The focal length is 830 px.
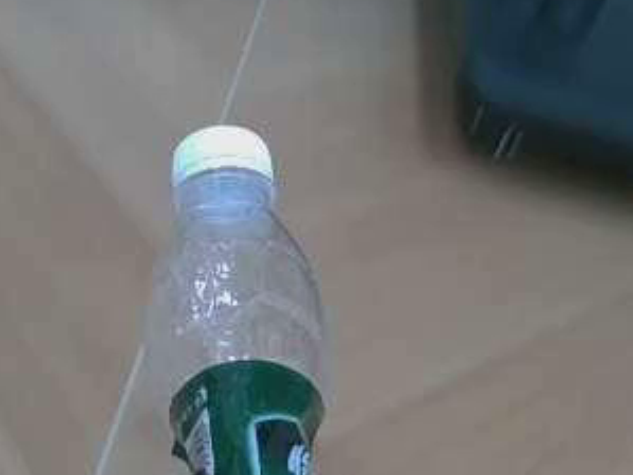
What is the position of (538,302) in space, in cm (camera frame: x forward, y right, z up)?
(54.9, 14.0, -4.3)

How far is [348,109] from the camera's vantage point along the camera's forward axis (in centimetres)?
65.8

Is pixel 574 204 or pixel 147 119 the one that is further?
pixel 574 204

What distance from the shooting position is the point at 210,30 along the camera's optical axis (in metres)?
0.688

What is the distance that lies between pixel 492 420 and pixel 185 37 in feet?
1.283

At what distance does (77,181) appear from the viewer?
0.497 metres

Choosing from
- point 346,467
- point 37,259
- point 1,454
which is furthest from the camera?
point 37,259

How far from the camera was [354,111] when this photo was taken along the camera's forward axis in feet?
2.161

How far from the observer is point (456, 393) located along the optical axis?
0.464 m

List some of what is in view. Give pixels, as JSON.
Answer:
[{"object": "clear bottle", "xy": [236, 359]}]

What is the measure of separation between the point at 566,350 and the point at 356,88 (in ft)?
0.912

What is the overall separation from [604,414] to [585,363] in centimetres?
3.8

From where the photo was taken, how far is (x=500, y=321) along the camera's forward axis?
522 mm

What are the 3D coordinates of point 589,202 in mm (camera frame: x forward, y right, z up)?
(658, 203, 24)

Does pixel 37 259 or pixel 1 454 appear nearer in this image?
pixel 1 454

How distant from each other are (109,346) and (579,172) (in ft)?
1.397

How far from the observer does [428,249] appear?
1.820 feet

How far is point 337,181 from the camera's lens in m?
0.581
